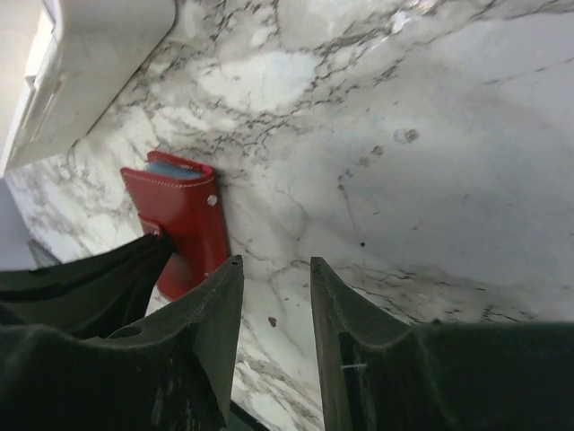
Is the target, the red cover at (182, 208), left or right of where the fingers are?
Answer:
left
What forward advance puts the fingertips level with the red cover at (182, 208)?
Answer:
around 0.055 metres
